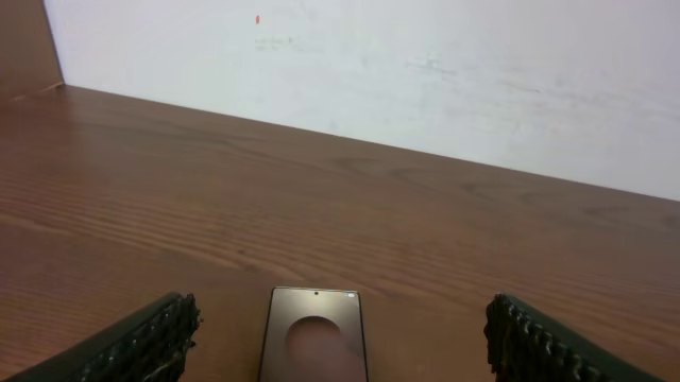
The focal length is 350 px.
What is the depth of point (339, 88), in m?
0.576
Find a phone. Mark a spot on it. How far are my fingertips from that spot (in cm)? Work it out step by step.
Where the fingertips would meet: pixel (339, 313), depth ≈ 9.5 cm
Phone: pixel (312, 348), depth ≈ 26.1 cm
Forward = object depth − fingertip depth = 26.1 − 9.5 = 16.6 cm
Right of the fingertips ≈ -2.2 cm
Down from the fingertips ≈ 8.6 cm
Straight-line distance = √(forward² + right² + down²) = √(16.6² + (-2.2)² + 8.6²) = 18.8 cm
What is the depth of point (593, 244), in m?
0.453
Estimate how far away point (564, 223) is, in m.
0.487
